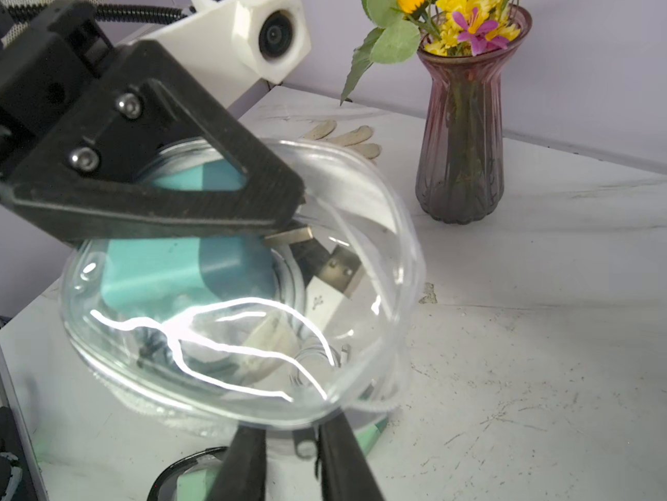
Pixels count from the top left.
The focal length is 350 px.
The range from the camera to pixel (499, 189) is 45 centimeters.
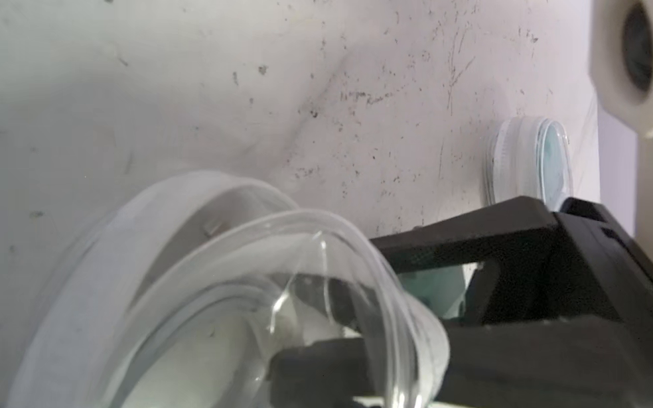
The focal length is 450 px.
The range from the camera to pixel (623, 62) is 9 centimeters.
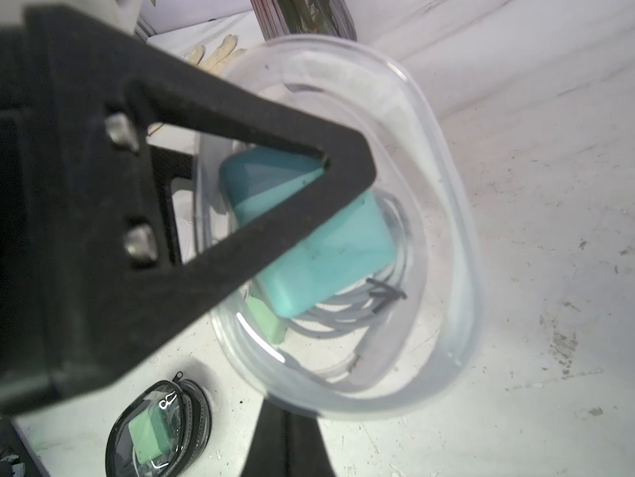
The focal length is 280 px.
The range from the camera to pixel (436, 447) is 22 centimeters.
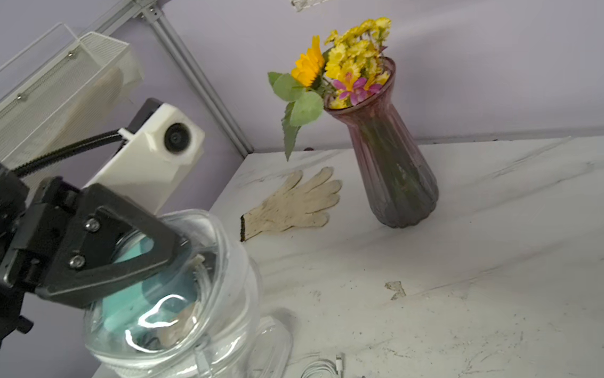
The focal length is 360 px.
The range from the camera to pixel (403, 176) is 50 centimeters.
